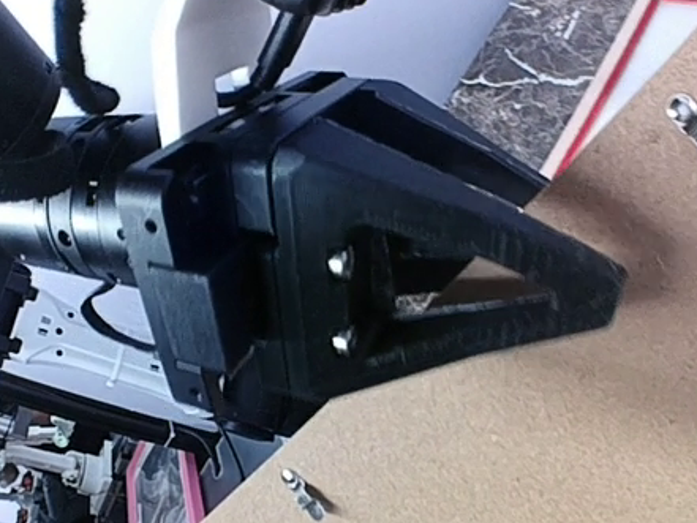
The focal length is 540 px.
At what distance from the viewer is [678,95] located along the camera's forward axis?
10.8 cm

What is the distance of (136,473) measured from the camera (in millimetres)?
1054

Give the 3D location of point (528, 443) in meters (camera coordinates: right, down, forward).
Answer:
(0.054, 0.053, 0.149)

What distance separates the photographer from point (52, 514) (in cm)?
288.0

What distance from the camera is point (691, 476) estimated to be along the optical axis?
0.417 ft

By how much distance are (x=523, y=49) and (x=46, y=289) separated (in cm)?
53.1

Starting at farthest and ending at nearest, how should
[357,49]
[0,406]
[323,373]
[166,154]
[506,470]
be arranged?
1. [0,406]
2. [357,49]
3. [506,470]
4. [323,373]
5. [166,154]

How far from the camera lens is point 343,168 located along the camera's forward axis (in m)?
0.106

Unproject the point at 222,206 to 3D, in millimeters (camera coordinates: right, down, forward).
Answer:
(-26, -12, 109)

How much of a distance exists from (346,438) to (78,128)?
134 mm

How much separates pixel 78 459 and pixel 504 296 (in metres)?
1.385

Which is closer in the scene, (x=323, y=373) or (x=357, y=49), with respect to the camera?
(x=323, y=373)

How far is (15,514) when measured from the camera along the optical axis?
111.95 inches

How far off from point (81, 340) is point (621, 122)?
0.430 metres

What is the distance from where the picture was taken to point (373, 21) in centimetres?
60.5

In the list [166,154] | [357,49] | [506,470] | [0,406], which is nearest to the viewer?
[166,154]

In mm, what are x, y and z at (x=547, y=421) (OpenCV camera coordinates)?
(58, 45, 144)

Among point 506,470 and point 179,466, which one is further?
point 179,466

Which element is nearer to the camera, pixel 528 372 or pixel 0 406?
pixel 528 372

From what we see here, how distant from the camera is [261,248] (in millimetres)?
114

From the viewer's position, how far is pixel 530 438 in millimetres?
148

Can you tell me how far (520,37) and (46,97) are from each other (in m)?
0.548

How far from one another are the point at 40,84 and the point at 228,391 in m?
0.099
